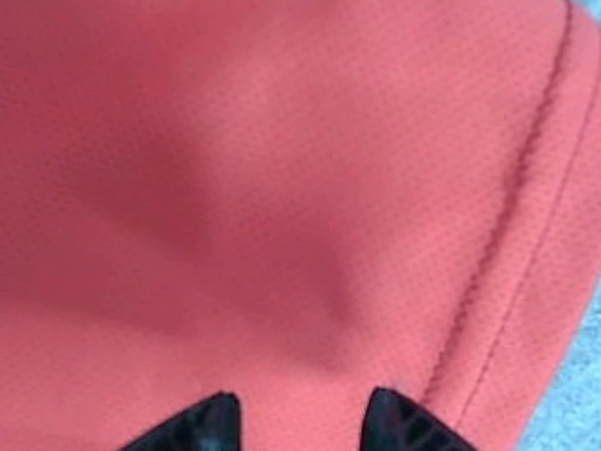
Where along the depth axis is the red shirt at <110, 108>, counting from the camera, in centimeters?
14.6 cm.
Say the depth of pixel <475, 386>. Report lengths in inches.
About 5.8 in from the camera.
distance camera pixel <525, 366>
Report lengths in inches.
Pixel <525, 366> sits about 5.8 in away.
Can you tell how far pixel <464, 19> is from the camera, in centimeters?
I'd estimate 14.0 cm.
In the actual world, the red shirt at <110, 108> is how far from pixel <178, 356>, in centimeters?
Somewhere around 4.6 cm.
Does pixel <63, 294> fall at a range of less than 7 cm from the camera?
no
